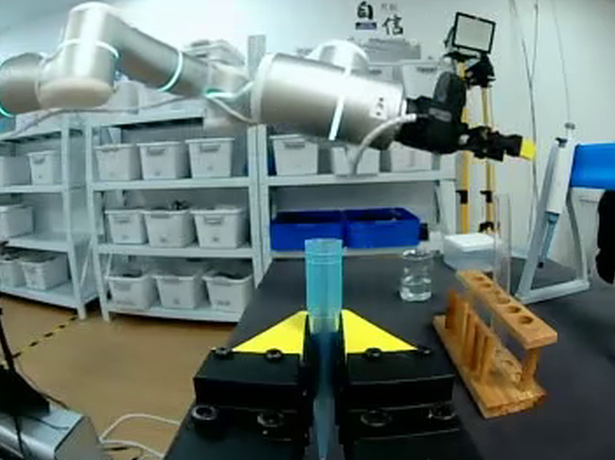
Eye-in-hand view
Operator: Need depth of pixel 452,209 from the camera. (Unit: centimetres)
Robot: About 244.6 cm.
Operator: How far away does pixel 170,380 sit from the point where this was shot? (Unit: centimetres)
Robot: About 165.7 cm.
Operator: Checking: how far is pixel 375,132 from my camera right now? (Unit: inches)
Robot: About 17.1 in.
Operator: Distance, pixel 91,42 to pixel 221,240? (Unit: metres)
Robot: About 1.718 m.
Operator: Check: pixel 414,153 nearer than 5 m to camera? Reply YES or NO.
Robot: YES.
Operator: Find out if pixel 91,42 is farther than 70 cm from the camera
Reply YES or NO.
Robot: NO.
